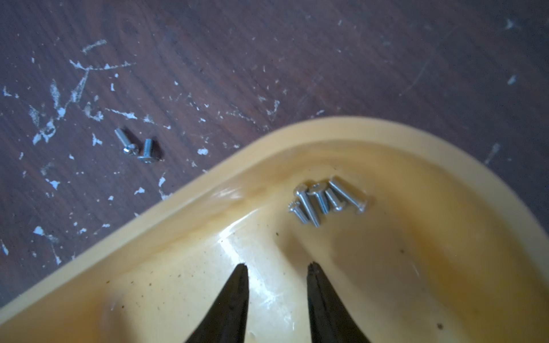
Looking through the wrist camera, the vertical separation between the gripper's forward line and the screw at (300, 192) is 0.026 m up.
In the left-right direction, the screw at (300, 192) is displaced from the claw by 0.015 m to the right.
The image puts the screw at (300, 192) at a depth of 0.113 m.
